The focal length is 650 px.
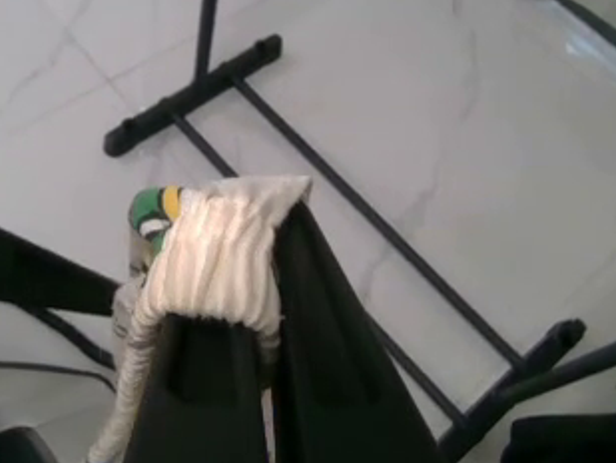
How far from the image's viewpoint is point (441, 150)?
124.6 cm

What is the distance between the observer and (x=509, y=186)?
1242mm

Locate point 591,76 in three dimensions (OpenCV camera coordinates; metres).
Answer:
(0.559, -0.312, 1.407)

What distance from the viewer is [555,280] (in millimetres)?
1177

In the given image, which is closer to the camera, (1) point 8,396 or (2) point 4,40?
(1) point 8,396

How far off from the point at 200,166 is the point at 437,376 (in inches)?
20.17

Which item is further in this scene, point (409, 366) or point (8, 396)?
point (409, 366)

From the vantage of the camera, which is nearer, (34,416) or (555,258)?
(34,416)

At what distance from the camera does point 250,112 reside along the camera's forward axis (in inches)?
46.63

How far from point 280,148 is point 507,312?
467 millimetres

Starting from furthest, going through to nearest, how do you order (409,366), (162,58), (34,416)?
1. (162,58)
2. (409,366)
3. (34,416)

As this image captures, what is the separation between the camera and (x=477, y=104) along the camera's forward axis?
1.314 meters

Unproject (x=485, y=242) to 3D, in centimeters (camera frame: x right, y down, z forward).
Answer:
(29.7, 1.9, 117.8)

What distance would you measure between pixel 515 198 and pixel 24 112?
0.890 meters

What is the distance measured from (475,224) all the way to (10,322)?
2.606ft

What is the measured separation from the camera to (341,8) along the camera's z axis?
1352mm

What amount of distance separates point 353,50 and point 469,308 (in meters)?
0.549

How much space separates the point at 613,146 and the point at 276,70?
658 mm

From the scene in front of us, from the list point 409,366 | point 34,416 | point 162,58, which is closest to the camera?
point 34,416

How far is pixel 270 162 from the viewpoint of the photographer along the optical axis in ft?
3.763

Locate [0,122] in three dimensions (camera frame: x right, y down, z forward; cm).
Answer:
(-53.6, -19.1, 105.5)

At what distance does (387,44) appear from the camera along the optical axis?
1335mm

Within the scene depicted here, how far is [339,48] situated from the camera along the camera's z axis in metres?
1.304
